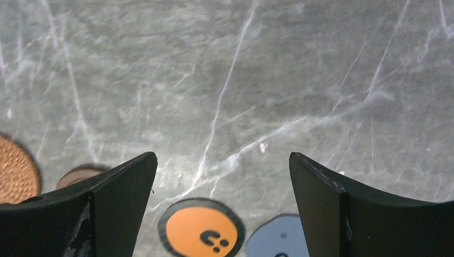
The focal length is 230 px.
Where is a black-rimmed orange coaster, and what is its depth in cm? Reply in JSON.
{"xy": [201, 227], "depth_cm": 24.1}
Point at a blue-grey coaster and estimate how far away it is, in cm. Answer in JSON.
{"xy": [276, 240], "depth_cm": 23.6}
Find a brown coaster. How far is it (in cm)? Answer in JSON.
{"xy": [19, 172], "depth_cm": 24.4}
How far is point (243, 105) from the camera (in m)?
0.210
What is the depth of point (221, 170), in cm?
22.6
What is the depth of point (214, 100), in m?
0.211
